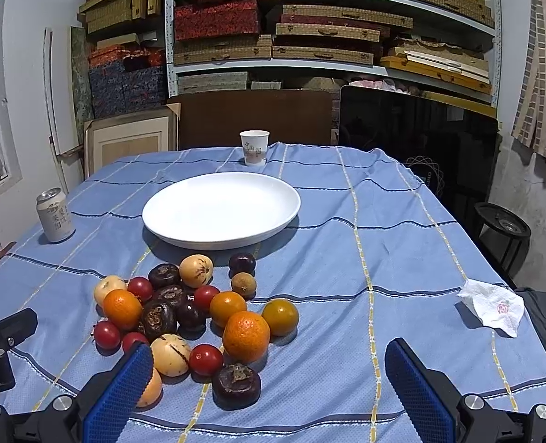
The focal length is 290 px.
Prompt: Report the depth value at the spot at pixel (148, 422). Give it in m. No need to be exact. Answer in a sentence.
Response: The camera's distance to the spot at pixel (148, 422) comes out to 0.2 m.

Prompt: distance between the spot at pixel (369, 418) and the spot at pixel (363, 62) (m)? No need to be exact. Answer in a sentence.
Response: The actual distance between the spot at pixel (369, 418) and the spot at pixel (363, 62) is close to 1.6 m.

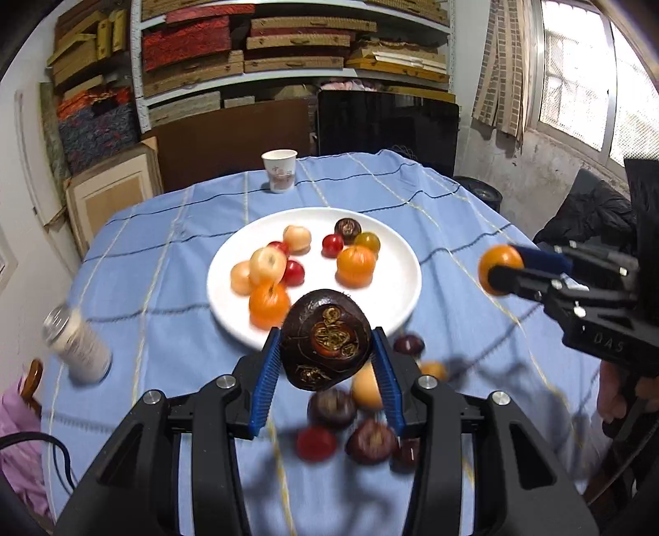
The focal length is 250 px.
Prompt: Report the depth value at the spot at pixel (207, 254). Give it in m. No need to be exact. Answer in a sentence.
Response: The camera's distance to the spot at pixel (207, 254) comes out to 0.4 m.

Prompt: distance between the spot at pixel (207, 254) and the spot at pixel (175, 158) (m)? No need to be exact. Answer in a sentence.
Response: The actual distance between the spot at pixel (207, 254) and the spot at pixel (175, 158) is close to 1.1 m.

